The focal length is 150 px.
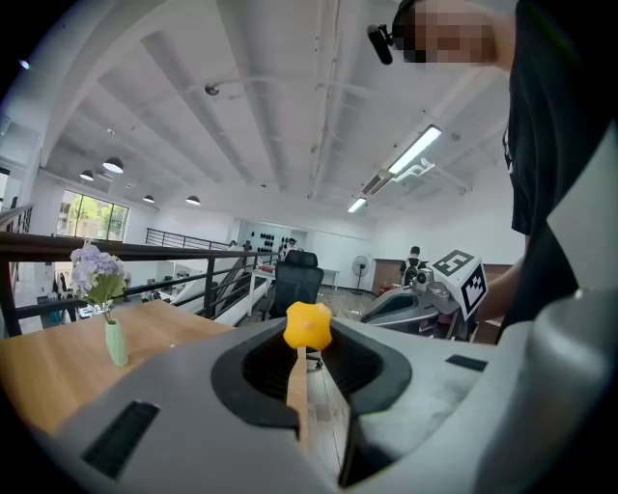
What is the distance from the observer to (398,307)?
0.208 metres

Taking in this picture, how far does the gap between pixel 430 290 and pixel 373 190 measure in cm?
348.3

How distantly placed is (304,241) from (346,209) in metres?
2.091

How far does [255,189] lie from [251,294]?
4713 mm

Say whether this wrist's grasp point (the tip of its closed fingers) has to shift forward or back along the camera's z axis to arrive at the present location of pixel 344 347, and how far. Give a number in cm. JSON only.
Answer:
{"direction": "back", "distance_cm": 3.4}

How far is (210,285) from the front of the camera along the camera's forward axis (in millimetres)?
1233

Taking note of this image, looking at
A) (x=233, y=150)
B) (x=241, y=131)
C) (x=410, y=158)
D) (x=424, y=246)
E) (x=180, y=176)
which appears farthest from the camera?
(x=180, y=176)

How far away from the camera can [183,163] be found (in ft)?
12.530

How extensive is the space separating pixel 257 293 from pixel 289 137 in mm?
3503

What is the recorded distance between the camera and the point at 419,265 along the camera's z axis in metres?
2.442

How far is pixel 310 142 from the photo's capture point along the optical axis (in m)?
2.903

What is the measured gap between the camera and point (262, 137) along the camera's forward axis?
106.46 inches

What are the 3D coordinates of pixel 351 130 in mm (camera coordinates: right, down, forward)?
(778, -2200, 2260)

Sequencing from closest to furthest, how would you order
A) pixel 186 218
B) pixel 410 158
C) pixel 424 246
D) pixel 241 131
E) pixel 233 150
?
pixel 410 158
pixel 241 131
pixel 424 246
pixel 233 150
pixel 186 218

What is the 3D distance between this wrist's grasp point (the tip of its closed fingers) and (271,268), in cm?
240.1

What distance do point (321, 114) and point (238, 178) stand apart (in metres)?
4.483

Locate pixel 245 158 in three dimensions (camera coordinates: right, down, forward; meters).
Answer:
(-1.951, -2.738, 3.879)

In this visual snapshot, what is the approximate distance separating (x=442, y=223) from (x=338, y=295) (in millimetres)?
3498

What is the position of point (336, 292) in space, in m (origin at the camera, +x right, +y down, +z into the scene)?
(0.923, 1.543, 4.831)

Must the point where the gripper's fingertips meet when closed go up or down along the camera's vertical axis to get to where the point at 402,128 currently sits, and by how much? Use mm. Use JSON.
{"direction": "up", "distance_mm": 2082}

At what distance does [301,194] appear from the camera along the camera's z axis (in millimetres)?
5586

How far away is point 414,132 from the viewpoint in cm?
172.5

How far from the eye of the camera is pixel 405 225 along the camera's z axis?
4007 mm

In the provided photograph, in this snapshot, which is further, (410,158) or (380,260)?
(380,260)

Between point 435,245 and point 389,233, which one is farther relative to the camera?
point 389,233

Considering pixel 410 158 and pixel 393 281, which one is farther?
pixel 393 281

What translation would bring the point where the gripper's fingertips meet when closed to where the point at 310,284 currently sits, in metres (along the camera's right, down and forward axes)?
(0.002, 0.332, 1.406)
